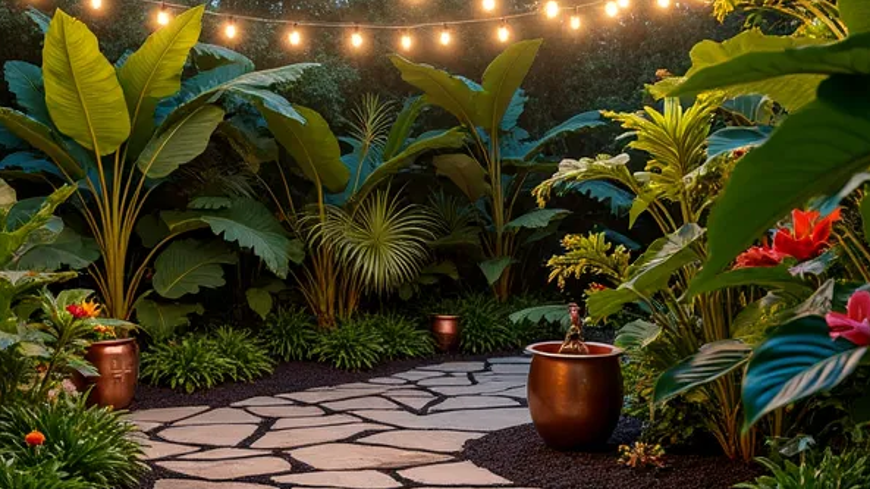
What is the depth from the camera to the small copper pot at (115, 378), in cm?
520.7
